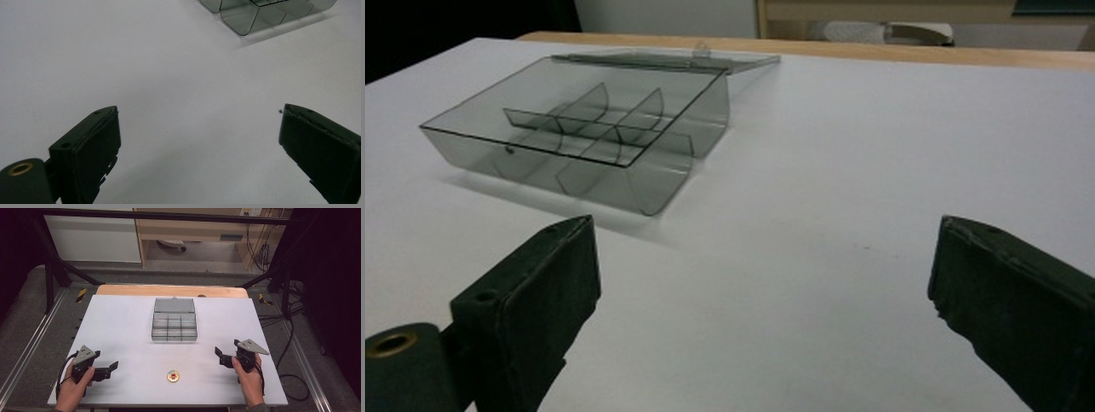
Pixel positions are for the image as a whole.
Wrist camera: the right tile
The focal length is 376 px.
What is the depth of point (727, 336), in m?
0.17
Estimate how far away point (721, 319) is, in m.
0.17
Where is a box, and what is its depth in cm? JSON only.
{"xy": [579, 135], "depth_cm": 29.8}
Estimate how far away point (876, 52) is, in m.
0.41
